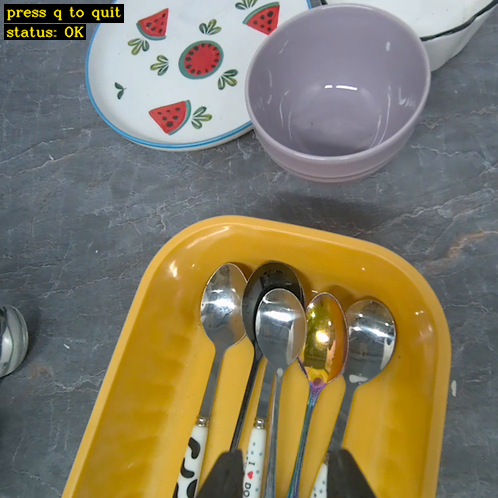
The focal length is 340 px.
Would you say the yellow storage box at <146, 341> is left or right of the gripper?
Left.
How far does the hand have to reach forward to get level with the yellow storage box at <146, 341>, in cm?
Around 9.6 centimetres.
